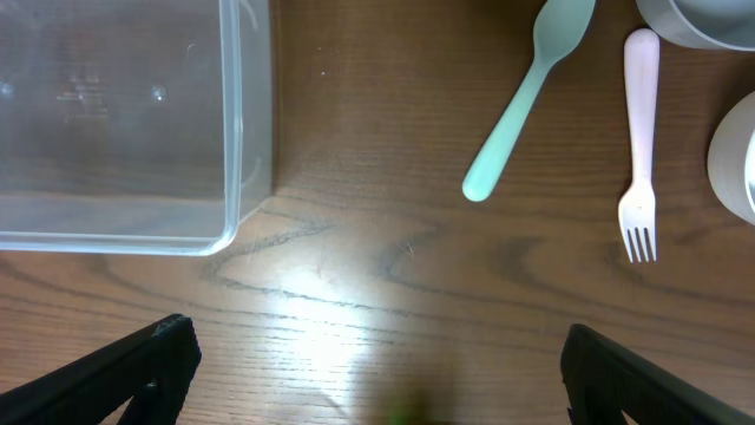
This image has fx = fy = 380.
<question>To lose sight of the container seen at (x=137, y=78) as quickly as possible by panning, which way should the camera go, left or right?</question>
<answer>right</answer>
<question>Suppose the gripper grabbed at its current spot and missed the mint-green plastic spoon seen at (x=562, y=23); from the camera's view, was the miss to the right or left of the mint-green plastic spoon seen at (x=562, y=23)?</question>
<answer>left</answer>
